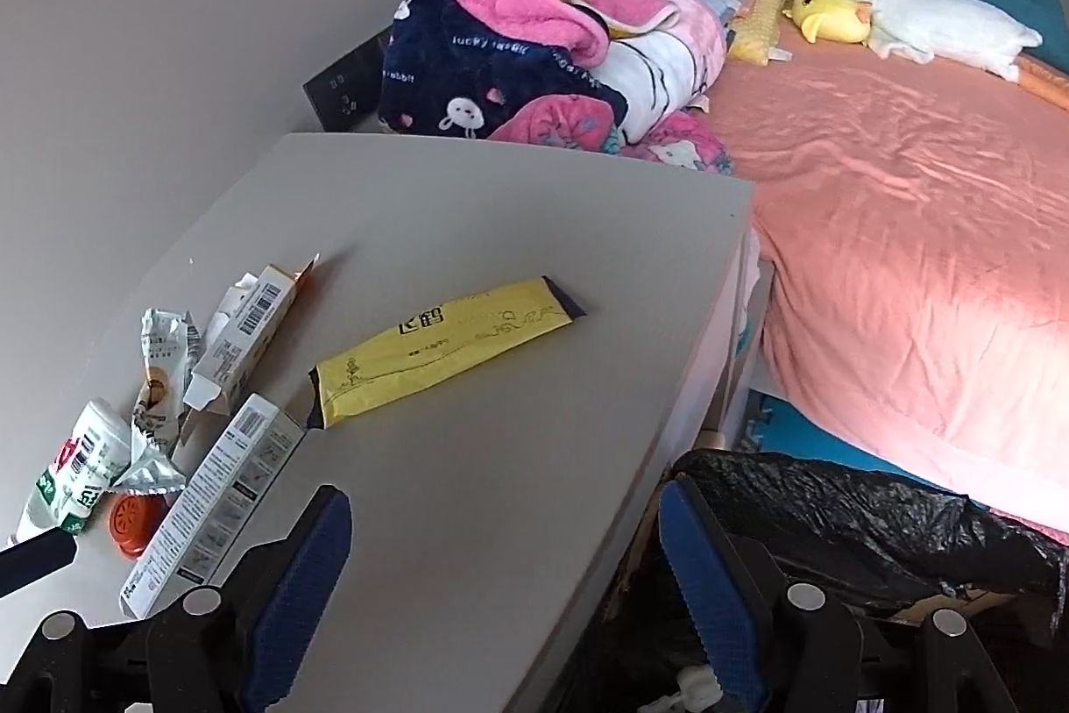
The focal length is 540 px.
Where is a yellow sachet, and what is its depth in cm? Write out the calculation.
Pixel: (428, 347)
Endpoints: (315, 399), (559, 288)
Size in the image = sqrt((559 - 315)**2 + (399 - 288)**2) = 268 px
Actual size ~ 14.1 cm
Distance from the camera = focal length * actual size / size in the image = 540 * 14.1 / 268 = 28.4 cm
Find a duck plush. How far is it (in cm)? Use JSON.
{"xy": [828, 15], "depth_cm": 90.0}
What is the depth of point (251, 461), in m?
0.249
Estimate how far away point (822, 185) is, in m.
0.677
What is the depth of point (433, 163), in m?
0.410
